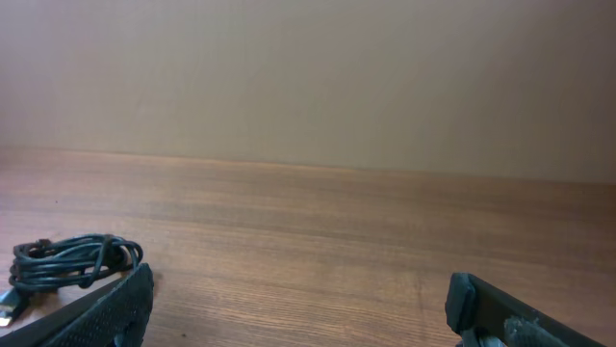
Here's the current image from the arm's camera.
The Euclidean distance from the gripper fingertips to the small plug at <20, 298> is 14.6in.
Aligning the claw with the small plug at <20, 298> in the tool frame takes 11.3in left and 6.8in down.
